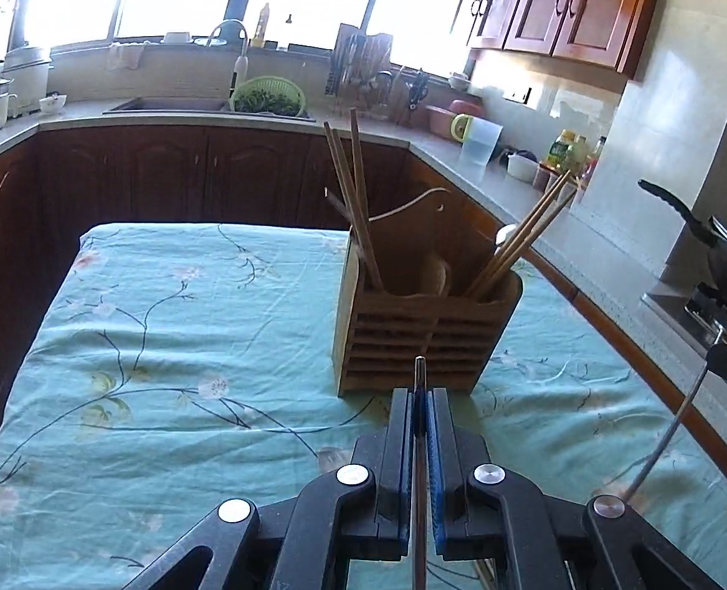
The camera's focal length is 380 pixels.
Tell me the distance between the camera and the wooden holder at (423, 334).
Answer: Estimated at 0.328 m.
What is the direct line distance between the tablecloth at (177, 350) and the wooden holder at (423, 334)?
Answer: Around 0.243 m.
What's the distance to the tablecloth at (177, 350) from the camera position?
Answer: Somewhere near 0.355 m.
Compare the spot at (609, 25) with the spot at (446, 228): which one is closer to the camera?
Answer: The nearer one is the spot at (446, 228).
Find how much deeper the spot at (223, 129) is than the spot at (639, 366) in this image.
Answer: 0.678 m more distance.
I wonder if the spot at (456, 569) is further away from the camera than the spot at (387, 382). (Y/N)
Answer: N
Can you tell if the spot at (700, 254) is more than 0.4 m away from the camera? (Y/N)
Answer: Y
